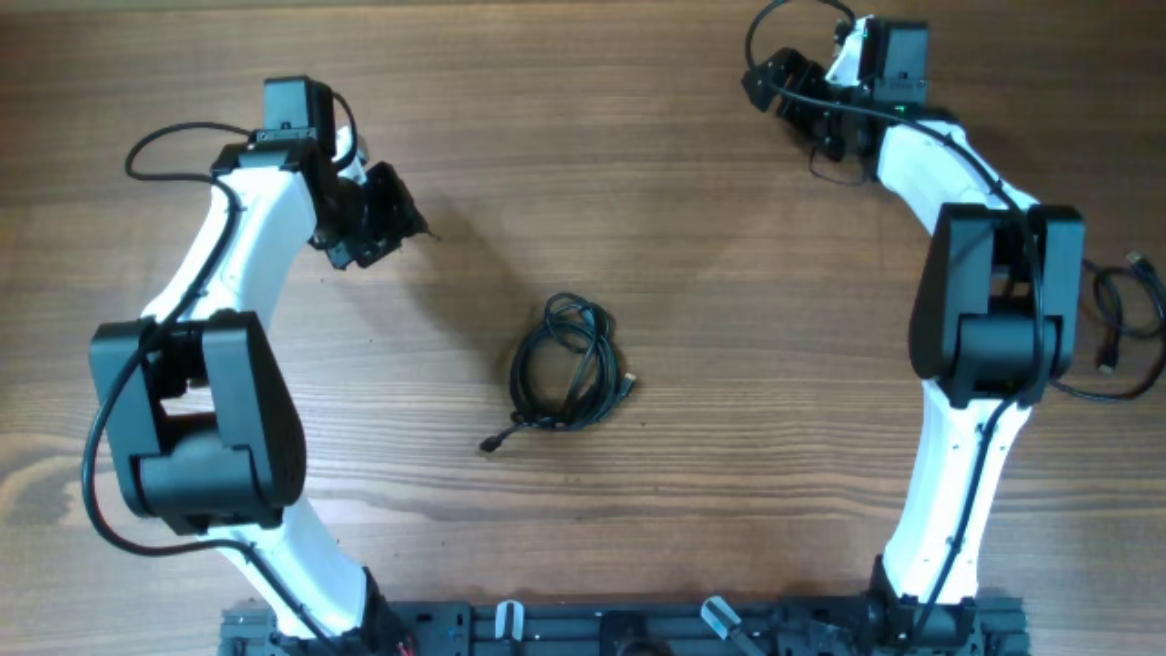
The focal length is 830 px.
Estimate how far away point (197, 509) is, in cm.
49.4
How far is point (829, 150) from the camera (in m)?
0.925
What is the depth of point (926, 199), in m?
0.656
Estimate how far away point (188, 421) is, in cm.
49.8
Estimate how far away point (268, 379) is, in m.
0.486
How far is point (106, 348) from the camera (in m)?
0.464
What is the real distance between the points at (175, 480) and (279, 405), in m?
0.070
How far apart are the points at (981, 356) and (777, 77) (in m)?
0.432
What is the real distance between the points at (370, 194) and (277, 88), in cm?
12.9
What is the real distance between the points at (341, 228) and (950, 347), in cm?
52.3
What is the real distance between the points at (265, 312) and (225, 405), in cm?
8.7
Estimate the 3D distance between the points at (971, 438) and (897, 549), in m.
0.136
